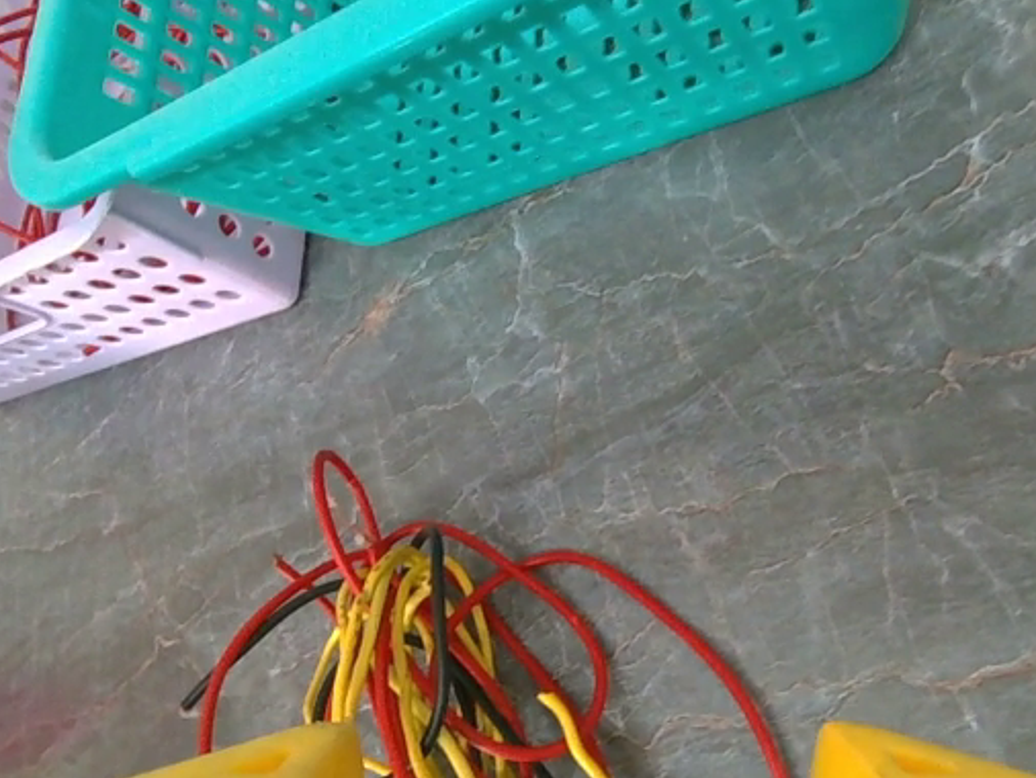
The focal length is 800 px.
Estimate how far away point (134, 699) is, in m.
0.302
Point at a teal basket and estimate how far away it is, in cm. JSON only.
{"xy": [365, 109], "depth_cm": 19.7}
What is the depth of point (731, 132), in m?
0.234
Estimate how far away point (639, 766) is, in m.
0.201
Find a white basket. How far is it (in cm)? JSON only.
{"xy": [142, 273], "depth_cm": 27.6}
